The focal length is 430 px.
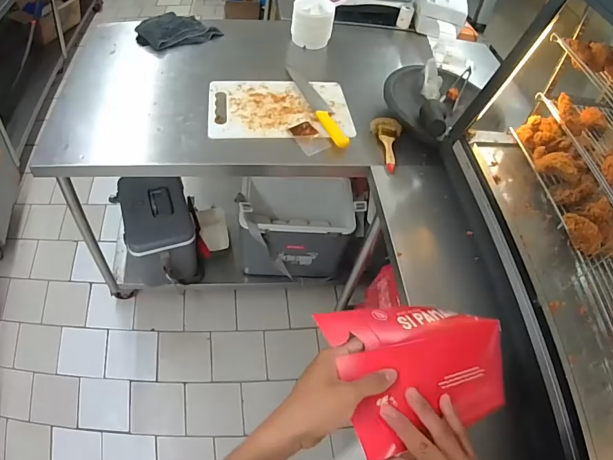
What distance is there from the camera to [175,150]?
905 mm

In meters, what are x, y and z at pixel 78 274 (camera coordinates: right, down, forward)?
(-0.854, 0.184, 1.428)

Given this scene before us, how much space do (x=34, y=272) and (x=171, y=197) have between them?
0.703 meters

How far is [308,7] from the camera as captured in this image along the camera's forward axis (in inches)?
42.91

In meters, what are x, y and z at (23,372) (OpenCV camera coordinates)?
(-0.977, 0.519, 1.182)

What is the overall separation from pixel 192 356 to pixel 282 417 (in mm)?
1131

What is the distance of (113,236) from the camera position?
1.445 meters

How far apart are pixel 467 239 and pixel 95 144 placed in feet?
2.764

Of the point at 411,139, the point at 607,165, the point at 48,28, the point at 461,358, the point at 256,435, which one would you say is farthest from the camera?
the point at 48,28

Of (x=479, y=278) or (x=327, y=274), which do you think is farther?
(x=327, y=274)

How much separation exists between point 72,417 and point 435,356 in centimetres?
126.3

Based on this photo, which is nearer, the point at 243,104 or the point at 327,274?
the point at 243,104

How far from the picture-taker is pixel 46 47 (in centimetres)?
168.5

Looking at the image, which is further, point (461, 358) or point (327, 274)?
point (327, 274)

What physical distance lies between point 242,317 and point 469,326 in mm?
1125

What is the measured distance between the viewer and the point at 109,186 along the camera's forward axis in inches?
66.41

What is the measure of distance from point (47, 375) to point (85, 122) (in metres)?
0.893

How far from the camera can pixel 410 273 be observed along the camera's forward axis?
0.796 m

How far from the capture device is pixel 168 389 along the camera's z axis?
50.54 inches

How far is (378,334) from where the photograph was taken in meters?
0.409

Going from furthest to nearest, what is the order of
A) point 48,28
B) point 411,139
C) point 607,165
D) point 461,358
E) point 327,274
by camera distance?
point 48,28
point 327,274
point 411,139
point 607,165
point 461,358

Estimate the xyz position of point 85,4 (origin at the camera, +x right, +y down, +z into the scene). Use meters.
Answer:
(-1.382, -1.354, 2.086)

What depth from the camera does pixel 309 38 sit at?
3.752 feet
